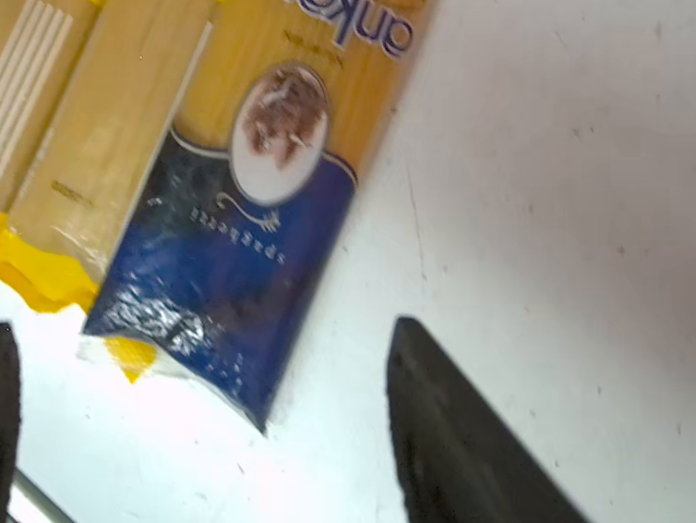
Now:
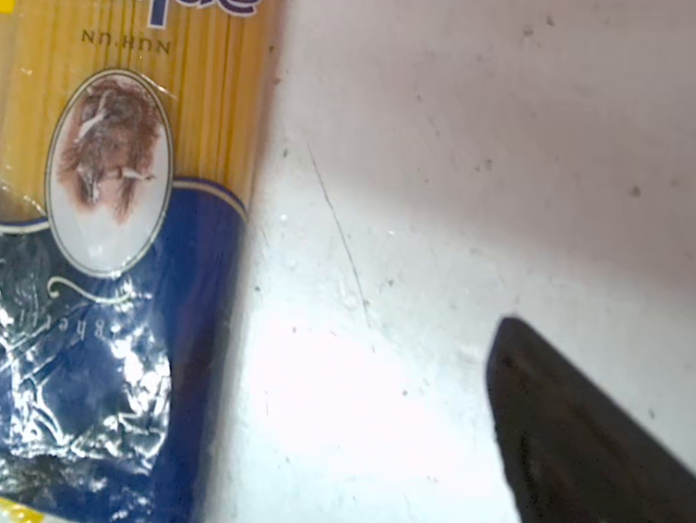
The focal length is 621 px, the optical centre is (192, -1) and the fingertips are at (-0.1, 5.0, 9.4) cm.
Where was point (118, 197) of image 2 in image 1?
[282, 152]
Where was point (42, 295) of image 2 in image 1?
[211, 203]
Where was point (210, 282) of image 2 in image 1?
[324, 233]
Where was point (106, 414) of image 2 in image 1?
[234, 301]
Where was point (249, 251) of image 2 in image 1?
[347, 221]
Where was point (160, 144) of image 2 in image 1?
[321, 125]
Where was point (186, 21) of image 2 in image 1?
[357, 49]
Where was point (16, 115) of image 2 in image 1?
[216, 72]
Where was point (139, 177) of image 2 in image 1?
[301, 143]
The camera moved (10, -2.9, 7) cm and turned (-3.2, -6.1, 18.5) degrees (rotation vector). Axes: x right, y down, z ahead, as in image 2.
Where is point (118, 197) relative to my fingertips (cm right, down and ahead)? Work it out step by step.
Same point in image 1: (282, 152)
Lens distortion: small
Corrected for the turn = (282, 152) rotated by (3.2, 6.1, -18.5) degrees = (388, 72)
Shift in x = 388 - 118 = 270 px
Pixels from centre = 388 - 192 = 196 px
Depth = (focal length · move right - pixels from centre · move ahead) / shift = (621 · 10 - 196 · 7) / 270 = (6210 - 1372) / 270 = 4838 / 270 = 17.9 cm
Right of the camera ≈ -2.1 cm
Down from the camera ≈ 5.3 cm
Offset = (right, down, depth) - fingertips = (-2.1, 5.3, 17.9) - (-0.1, 5.0, 9.4) = (-2.0, 0.3, 8.5) cm
Is that point where the fingertips would close? no
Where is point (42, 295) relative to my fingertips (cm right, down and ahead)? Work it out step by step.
Same point in image 1: (211, 203)
Lens distortion: small
Corrected for the turn = (211, 203) rotated by (3.2, 6.1, -18.5) degrees = (334, 141)
Shift in x = 334 - 42 = 292 px
Pixels from centre = 334 - 192 = 142 px
Depth = (focal length · move right - pixels from centre · move ahead) / shift = (621 · 10 - 142 · 7) / 292 = (6210 - 994) / 292 = 5216 / 292 = 17.9 cm
Right of the camera ≈ -4.3 cm
Down from the camera ≈ 8.0 cm
Offset = (right, down, depth) - fingertips = (-4.3, 8.0, 17.9) - (-0.1, 5.0, 9.4) = (-4.2, 3.0, 8.5) cm
Is that point where the fingertips would close? no
